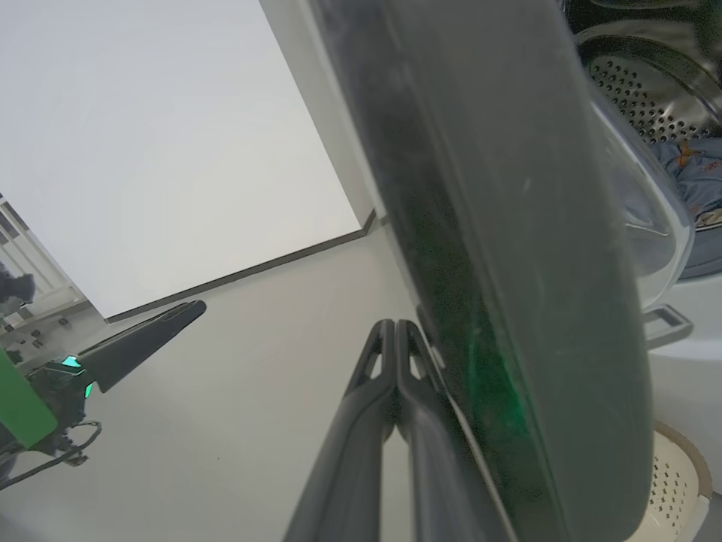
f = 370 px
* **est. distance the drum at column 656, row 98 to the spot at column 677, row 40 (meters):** 0.08
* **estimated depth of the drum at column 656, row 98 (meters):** 0.49
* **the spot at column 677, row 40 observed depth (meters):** 0.45
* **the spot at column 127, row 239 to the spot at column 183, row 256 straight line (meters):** 0.32
